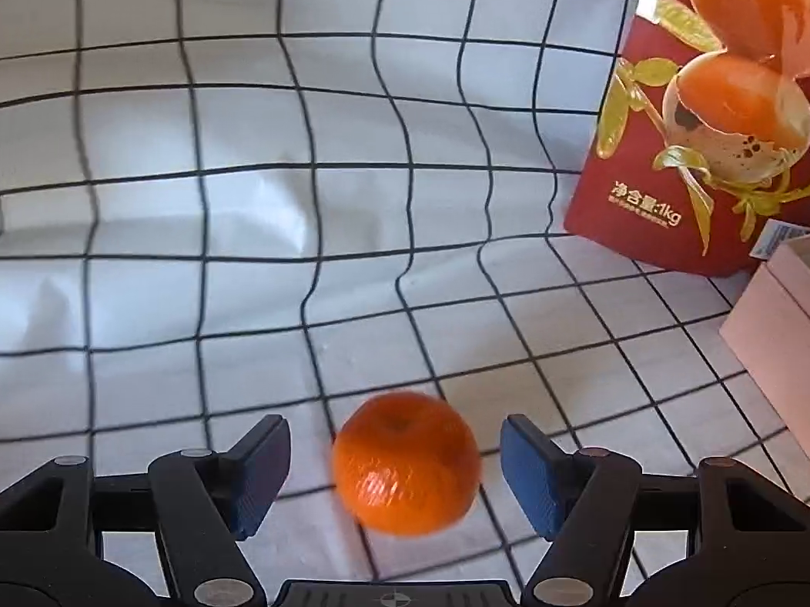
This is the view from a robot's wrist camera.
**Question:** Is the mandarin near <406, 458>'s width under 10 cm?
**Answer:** Yes.

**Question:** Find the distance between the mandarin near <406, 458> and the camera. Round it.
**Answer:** About 17 cm.

